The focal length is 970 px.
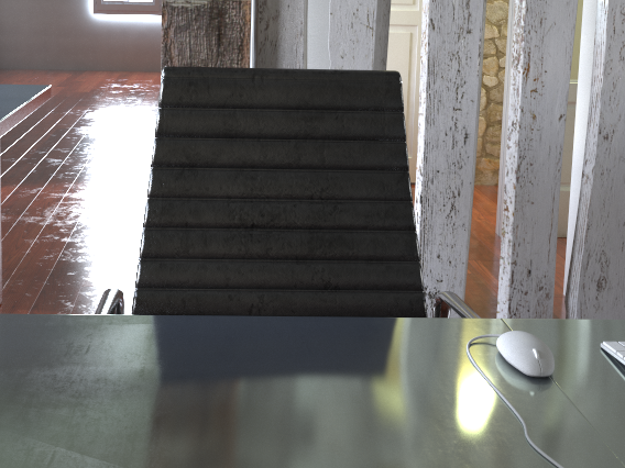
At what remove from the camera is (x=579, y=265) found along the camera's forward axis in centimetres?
216

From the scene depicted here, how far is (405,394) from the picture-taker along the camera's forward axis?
3.62 feet

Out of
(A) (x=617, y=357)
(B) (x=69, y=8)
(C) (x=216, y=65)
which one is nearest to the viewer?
(A) (x=617, y=357)

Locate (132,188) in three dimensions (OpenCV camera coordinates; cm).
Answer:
(-99, -25, 534)

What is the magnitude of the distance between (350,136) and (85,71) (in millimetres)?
10072

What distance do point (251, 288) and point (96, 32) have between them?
10.3 meters

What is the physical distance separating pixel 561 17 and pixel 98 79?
902cm

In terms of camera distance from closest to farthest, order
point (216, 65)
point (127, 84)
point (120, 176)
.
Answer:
1. point (216, 65)
2. point (120, 176)
3. point (127, 84)

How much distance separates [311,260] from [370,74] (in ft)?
1.10

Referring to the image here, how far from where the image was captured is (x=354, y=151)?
1.69 metres

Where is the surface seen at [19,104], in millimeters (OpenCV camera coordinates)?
(-1141, -498, 3702)

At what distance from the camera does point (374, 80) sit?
1676 millimetres

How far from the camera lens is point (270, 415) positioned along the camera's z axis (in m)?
1.04

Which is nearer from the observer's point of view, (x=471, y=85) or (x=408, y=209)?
(x=408, y=209)

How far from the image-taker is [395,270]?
168cm

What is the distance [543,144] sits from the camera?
2.08m

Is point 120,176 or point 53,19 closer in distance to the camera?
point 120,176

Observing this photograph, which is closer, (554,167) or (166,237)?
(166,237)

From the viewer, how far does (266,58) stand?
1.97m

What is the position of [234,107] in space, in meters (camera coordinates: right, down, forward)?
(-0.13, -0.22, 1.66)

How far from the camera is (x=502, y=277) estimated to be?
216cm

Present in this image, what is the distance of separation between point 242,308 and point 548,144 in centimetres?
81

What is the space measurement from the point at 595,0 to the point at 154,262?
7.82 feet
